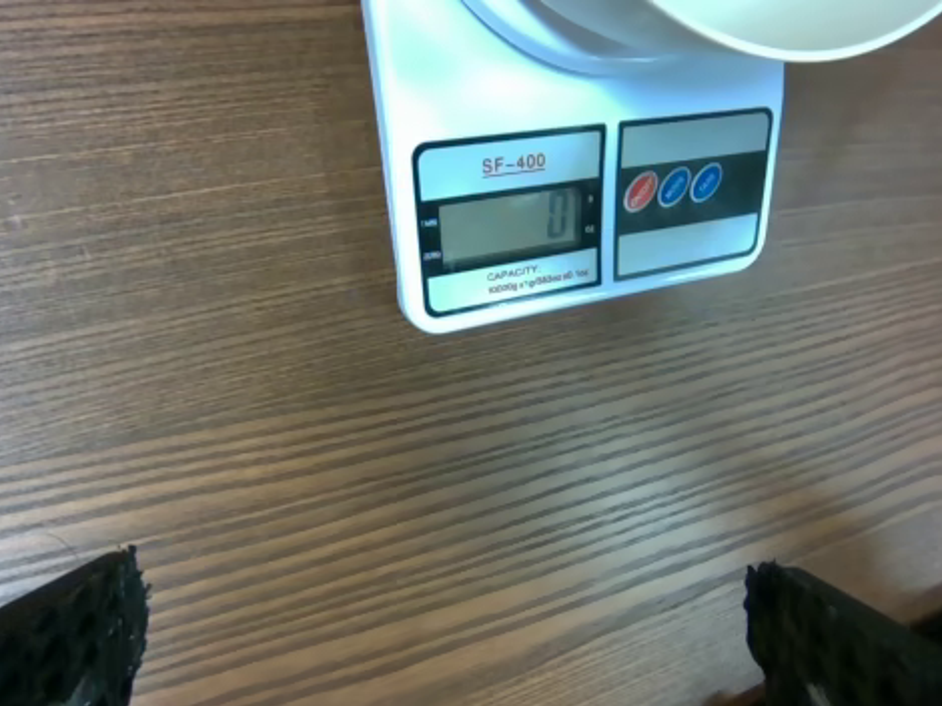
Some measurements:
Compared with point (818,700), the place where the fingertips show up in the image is higher.
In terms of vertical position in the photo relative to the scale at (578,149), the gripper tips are further down.
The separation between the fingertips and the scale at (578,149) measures 6.4 inches.
